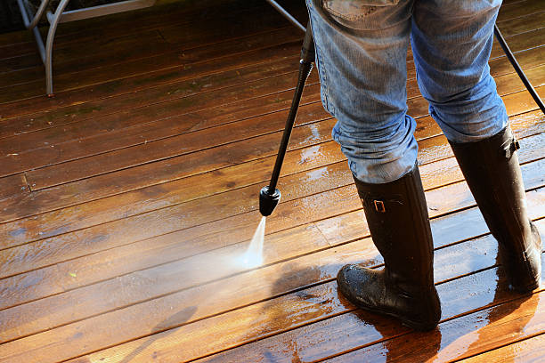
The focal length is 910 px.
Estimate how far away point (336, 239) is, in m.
2.539
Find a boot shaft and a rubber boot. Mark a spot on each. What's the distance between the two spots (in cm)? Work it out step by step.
Boot shaft: at (401, 229), depth ≈ 203.7 cm
Rubber boot: at (504, 205), depth ≈ 211.7 cm
Offset across the image ≈ 25.6 cm
Depth offset = 211.7 − 203.7 = 8.0 cm
Straight-line distance = √(offset across the image² + depth offset²) = √(25.6² + 8.0²) = 26.8 cm
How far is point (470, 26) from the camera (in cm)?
184.0
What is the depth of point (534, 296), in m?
2.244
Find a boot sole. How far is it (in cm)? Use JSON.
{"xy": [389, 313], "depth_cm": 222.0}
